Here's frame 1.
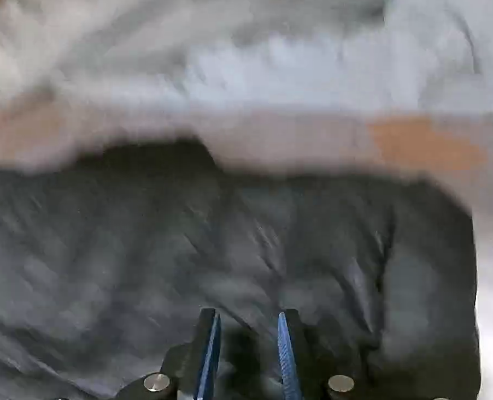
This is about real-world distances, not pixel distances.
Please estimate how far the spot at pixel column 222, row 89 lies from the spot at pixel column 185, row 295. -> 29.0 centimeters.
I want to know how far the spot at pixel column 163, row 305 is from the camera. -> 16.7 centimeters.
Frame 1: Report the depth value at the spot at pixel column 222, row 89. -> 39.4 centimeters.
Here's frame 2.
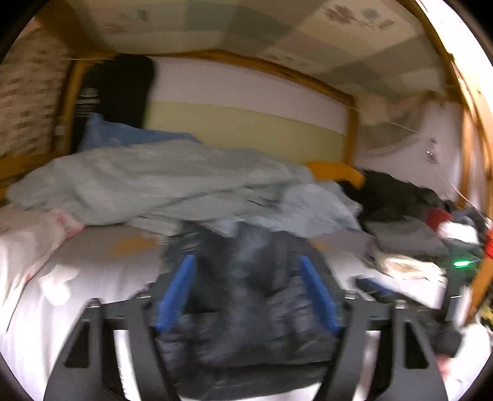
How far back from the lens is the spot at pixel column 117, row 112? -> 74.8 centimeters.
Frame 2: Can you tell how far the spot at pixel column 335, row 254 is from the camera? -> 55.9 centimeters.
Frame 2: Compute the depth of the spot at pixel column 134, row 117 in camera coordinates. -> 80.9 centimeters.
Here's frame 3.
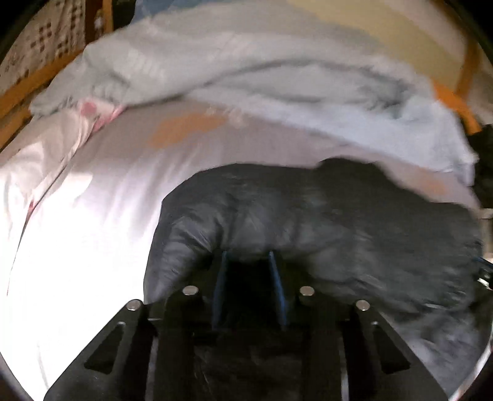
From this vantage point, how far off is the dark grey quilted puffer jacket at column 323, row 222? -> 13.6 centimeters.
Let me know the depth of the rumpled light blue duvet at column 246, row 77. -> 33.9 centimeters.
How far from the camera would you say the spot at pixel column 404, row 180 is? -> 27.5 centimeters.
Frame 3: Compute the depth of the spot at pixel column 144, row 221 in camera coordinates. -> 18.5 centimeters.
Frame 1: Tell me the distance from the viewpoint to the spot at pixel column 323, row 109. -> 35.2 centimeters.
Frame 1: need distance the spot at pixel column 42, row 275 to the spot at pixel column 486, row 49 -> 51.4 centimeters.
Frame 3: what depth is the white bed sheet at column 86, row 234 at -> 16.4 centimeters.
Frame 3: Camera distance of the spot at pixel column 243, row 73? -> 33.6 centimeters.
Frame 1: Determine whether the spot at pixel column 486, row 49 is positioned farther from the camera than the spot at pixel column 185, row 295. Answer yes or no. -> Yes.
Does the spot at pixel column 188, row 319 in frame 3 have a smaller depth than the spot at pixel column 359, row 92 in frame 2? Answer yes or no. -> Yes.
